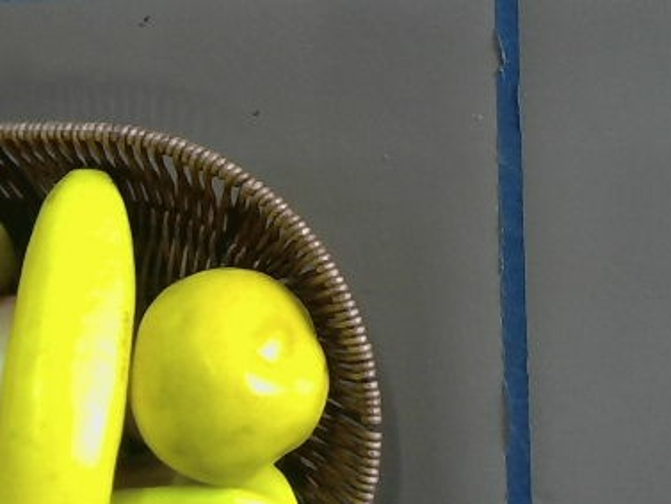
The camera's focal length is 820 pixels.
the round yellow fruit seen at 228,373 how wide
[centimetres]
Roughly 7.0 centimetres.

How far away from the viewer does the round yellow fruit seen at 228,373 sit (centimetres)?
28.3 centimetres, roughly.

